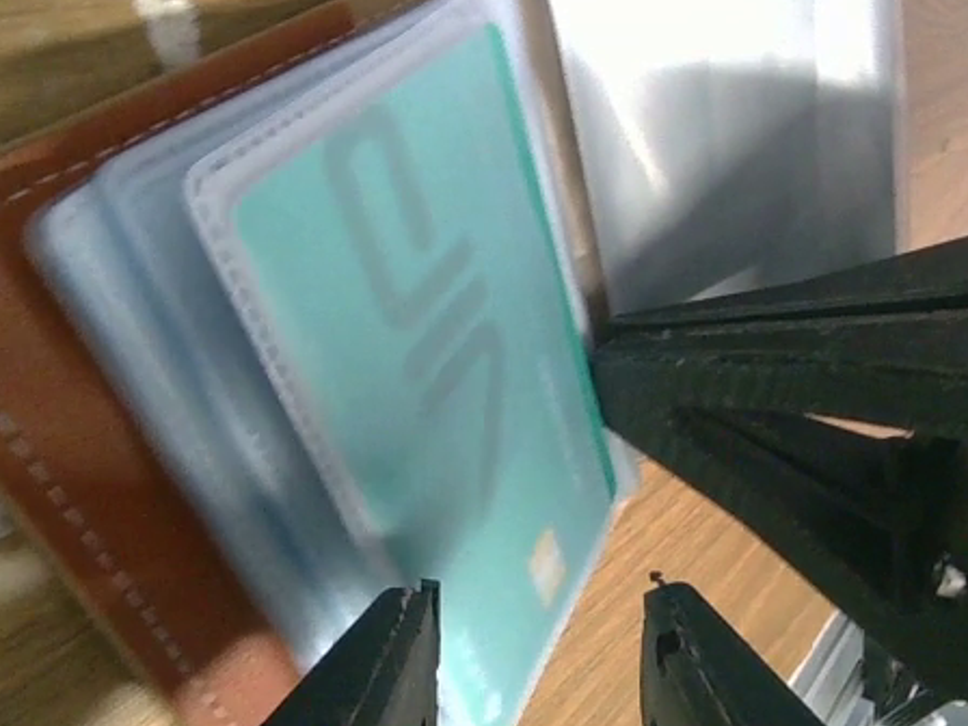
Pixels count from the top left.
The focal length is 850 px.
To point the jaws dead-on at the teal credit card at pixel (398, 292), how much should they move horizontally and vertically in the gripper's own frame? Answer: 1.7 centimeters left / 3.3 centimeters up
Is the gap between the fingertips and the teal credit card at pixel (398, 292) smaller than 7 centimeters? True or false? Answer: true
